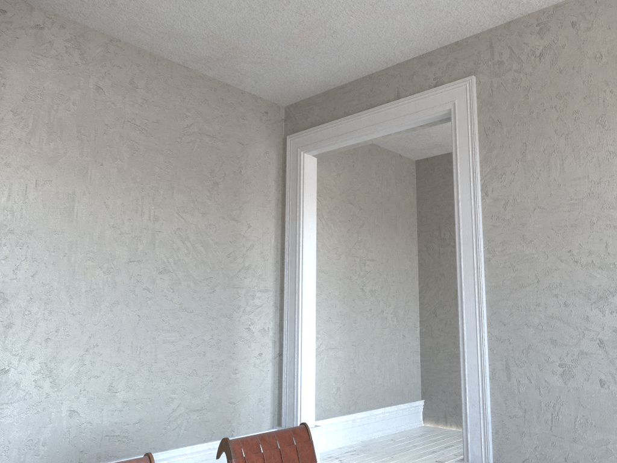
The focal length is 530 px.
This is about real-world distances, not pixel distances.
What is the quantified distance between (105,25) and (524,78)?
9.73 ft

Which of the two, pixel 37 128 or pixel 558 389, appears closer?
pixel 558 389

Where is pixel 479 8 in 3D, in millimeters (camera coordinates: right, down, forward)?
(995, -1503, 3593)

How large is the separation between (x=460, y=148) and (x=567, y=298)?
4.20ft

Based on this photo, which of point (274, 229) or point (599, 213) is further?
point (274, 229)

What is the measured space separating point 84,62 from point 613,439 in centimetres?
416

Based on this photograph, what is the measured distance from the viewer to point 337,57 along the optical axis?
4.27m

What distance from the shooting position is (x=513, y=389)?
3.40 meters

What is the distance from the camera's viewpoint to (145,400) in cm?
384

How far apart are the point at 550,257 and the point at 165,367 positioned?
283 cm

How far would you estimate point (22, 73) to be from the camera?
346cm

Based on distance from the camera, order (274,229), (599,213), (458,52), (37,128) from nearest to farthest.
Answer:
(599,213) → (37,128) → (458,52) → (274,229)

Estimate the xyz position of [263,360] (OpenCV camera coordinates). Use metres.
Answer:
(-0.60, 1.14, 4.70)

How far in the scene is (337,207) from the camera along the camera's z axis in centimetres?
569

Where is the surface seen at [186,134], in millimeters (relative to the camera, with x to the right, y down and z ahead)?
(-1185, -795, 4358)

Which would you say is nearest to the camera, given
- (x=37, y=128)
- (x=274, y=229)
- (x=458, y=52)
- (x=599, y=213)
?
(x=599, y=213)

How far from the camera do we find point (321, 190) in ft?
18.1

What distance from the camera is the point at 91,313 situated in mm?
3623

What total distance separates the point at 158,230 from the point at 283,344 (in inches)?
60.3

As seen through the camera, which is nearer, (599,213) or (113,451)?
(599,213)

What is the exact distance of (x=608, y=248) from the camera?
314 centimetres

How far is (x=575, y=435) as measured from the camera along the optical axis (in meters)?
3.13

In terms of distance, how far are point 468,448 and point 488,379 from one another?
477 millimetres
